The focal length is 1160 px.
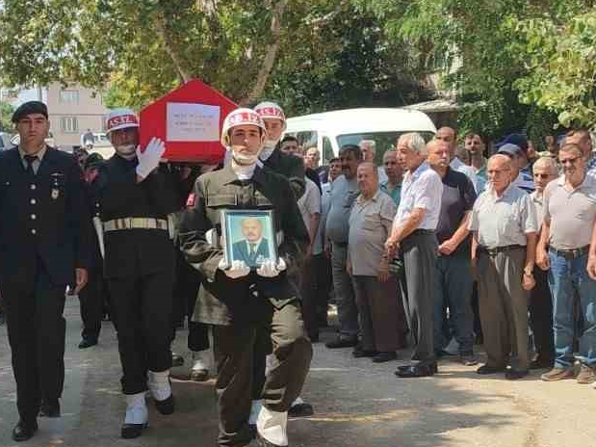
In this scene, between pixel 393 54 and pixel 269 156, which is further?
pixel 393 54

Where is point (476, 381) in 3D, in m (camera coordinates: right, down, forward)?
(1.37, 1.22, 8.97)

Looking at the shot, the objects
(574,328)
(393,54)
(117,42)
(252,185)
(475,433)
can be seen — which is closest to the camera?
(252,185)

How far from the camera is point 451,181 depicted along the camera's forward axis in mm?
9542

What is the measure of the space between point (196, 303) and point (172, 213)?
5.12ft

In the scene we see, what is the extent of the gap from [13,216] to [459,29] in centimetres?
1671

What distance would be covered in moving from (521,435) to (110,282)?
8.99ft

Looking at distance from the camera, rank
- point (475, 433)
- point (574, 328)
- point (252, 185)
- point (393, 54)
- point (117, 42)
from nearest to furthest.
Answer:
point (252, 185), point (475, 433), point (574, 328), point (117, 42), point (393, 54)

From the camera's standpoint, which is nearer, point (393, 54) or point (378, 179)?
point (378, 179)

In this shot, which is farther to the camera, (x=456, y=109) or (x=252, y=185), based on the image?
(x=456, y=109)

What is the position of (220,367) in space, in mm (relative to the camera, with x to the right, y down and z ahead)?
(-399, 744, 5967)

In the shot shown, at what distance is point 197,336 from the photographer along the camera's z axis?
28.1ft

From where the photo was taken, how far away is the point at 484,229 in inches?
359

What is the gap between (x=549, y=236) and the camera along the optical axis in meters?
8.93

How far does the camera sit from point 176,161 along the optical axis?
8262 millimetres

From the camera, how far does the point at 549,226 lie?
8.93 m

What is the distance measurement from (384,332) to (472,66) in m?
15.4

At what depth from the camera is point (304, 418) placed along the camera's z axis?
301 inches

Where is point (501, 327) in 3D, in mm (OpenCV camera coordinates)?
(1619, 826, 9280)

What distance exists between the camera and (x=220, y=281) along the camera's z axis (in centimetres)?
594

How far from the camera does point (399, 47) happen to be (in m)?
36.9

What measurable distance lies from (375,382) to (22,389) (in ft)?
9.31

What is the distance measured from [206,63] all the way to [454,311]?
22.3m
